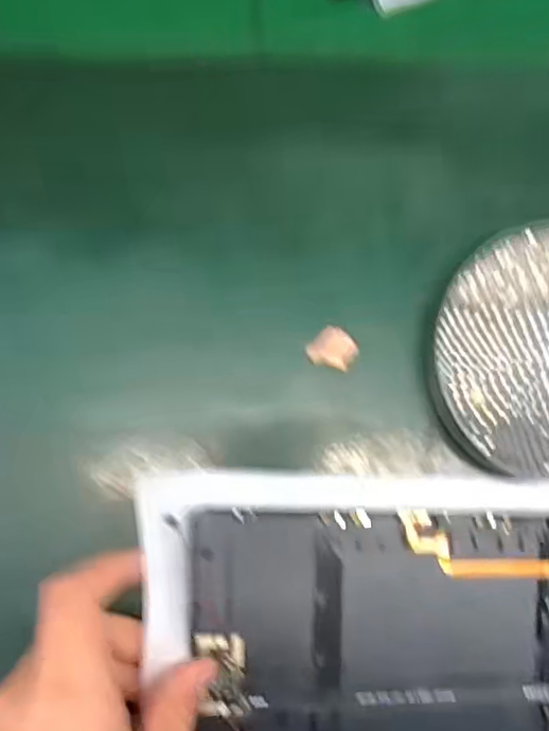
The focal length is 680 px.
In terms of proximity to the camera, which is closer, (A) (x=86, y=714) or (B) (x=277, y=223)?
(A) (x=86, y=714)

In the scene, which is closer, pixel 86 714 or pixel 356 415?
pixel 86 714

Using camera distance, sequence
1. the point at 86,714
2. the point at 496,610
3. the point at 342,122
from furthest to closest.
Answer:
the point at 342,122, the point at 496,610, the point at 86,714

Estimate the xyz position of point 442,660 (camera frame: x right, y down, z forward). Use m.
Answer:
(0.082, 0.143, 0.302)

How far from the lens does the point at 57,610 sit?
23.6 cm

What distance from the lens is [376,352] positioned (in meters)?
0.331

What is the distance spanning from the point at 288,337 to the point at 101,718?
0.608ft

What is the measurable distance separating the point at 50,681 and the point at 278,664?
0.118 meters

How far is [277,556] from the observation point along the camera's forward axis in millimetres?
307

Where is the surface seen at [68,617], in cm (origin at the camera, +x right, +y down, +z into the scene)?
(-7.4, 9.1, 23.4)

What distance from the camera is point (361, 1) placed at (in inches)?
14.16

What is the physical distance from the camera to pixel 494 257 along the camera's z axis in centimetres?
32.6

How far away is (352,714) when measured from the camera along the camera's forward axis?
0.295 meters

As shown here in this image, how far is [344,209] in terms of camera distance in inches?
13.16

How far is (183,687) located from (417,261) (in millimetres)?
222

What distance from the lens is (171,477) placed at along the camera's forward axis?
29.8cm

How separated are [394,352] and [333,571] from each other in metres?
0.109

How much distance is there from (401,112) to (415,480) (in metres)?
0.168

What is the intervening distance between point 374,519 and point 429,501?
2.8cm

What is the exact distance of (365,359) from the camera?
0.330m

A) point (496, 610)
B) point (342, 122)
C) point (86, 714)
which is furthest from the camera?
point (342, 122)

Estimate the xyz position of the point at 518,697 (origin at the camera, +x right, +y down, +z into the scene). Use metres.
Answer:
(0.121, 0.163, 0.300)

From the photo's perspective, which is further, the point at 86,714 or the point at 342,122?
the point at 342,122
